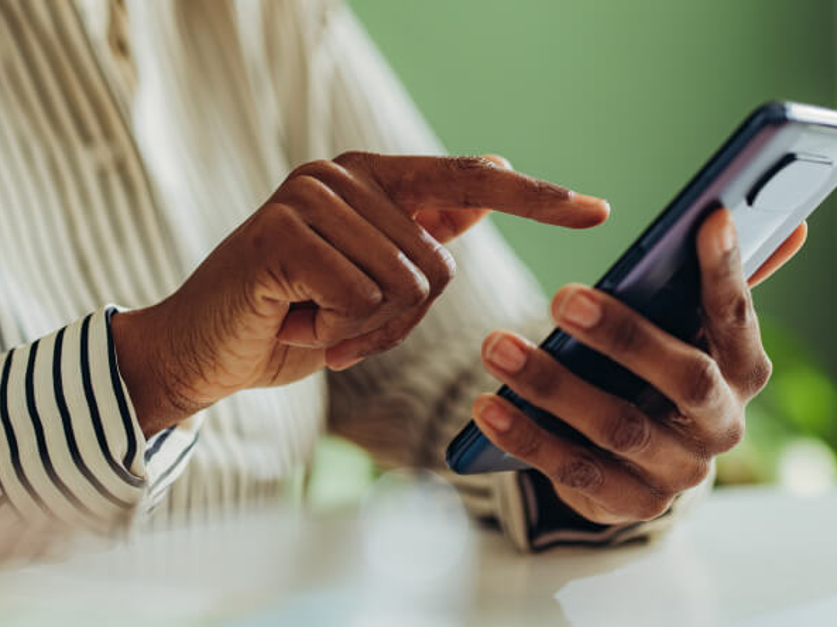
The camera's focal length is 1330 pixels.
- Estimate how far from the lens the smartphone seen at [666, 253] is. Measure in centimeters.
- 38.2 cm
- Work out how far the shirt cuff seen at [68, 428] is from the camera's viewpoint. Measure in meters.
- 0.435 m
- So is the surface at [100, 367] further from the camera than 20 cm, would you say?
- yes
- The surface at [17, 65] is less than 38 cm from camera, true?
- no
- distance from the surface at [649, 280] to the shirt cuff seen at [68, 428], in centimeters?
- 19.6 cm
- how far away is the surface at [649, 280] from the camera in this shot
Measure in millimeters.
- 386 mm
